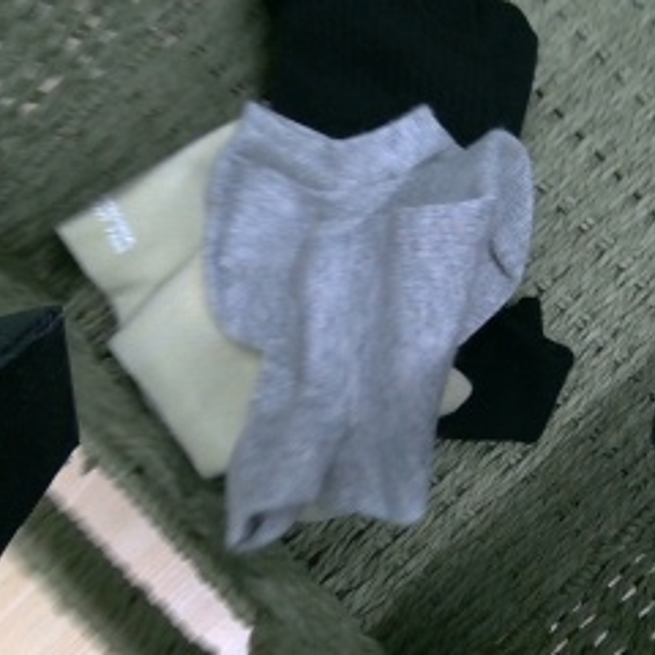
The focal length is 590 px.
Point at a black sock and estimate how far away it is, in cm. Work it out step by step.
Location: (514, 364)
Edges: (494, 439), (530, 299)
Size in pixels = √((530 − 494)² + (439 − 299)²) = 145 px
Real size ≈ 4.9 cm
Depth = focal length × real size ÷ size in pixels = 590 × 4.9 ÷ 145 = 19.9 cm
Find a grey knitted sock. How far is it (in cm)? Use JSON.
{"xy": [323, 432], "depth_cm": 16.5}
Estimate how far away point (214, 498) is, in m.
0.19
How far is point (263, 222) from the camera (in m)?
0.17
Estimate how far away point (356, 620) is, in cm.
21.9
